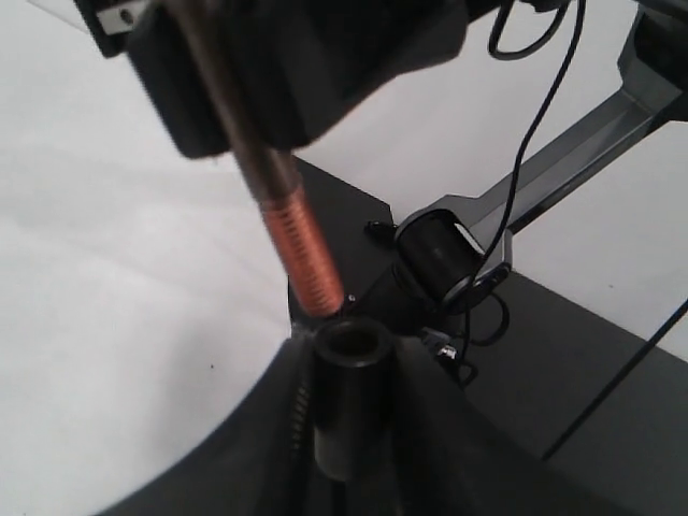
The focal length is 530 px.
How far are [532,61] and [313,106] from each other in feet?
1.947

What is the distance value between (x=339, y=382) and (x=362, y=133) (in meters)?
0.655

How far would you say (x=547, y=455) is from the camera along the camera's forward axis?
21.83 inches

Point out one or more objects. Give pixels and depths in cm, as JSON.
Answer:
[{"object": "upright black sleeve", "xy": [353, 400], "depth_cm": 10.5}]

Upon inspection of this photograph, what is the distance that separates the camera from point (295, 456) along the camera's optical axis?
8.6 centimetres

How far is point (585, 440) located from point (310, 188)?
454mm

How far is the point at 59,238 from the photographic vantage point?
44.9cm

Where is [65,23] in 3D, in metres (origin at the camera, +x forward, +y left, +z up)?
(0.675, 0.352, 0.267)

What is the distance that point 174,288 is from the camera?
1.569 ft

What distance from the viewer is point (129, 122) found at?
2.024ft

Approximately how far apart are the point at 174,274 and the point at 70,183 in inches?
5.18

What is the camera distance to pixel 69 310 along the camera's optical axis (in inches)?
16.01

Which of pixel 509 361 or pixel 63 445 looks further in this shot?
pixel 509 361

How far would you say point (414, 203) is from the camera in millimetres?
775

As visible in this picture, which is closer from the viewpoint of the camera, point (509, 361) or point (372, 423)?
point (372, 423)

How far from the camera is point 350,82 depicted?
133mm

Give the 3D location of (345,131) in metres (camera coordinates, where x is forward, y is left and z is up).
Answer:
(0.738, -0.001, 0.144)
